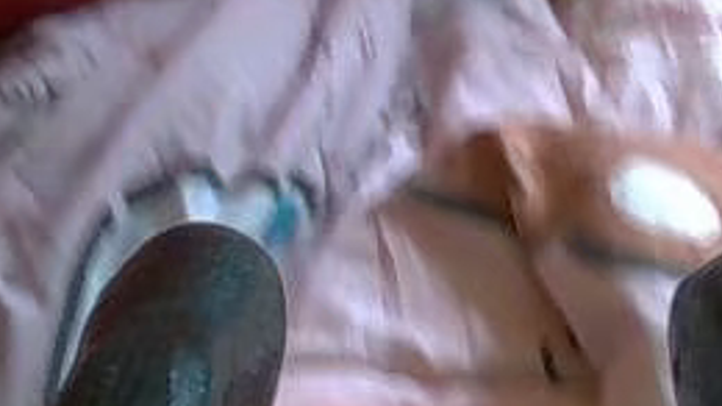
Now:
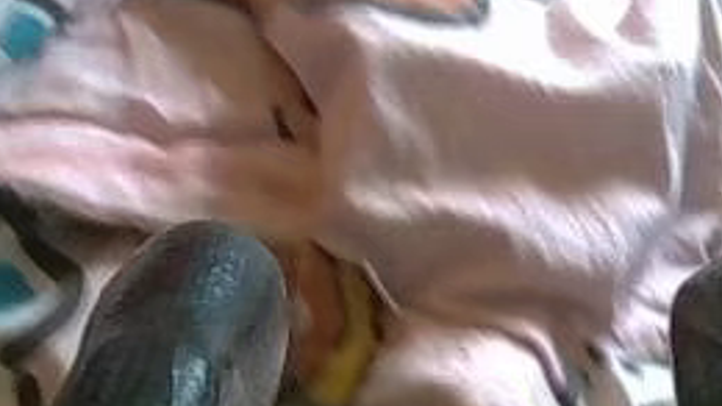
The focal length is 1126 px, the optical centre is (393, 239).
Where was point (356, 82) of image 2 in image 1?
[641, 360]
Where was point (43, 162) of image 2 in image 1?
out of view
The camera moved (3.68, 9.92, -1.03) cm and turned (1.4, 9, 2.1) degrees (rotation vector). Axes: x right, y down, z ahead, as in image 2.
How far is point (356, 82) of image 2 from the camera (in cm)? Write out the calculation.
Match in image 1: (641, 360)
Lens distortion: small
With the camera's turn undone = (641, 360) rotated by (-1.4, -9, -2.1) degrees = (465, 379)
Parallax in y = 379 − 82 = 297 px
Pixels from centre = 379 − 239 = 140 px
Depth = (focal length × move down − pixels from centre × move ahead) / parallax = (1126 × 9.92 − 140 × (-1.03)) / 297 = (11169.92 − (-144.2)) / 297 = 11314.12 / 297 = 38.1 cm
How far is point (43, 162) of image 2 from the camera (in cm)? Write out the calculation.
Match in image 1: out of view, so can't triangulate
Depth ≈ 38.1 cm
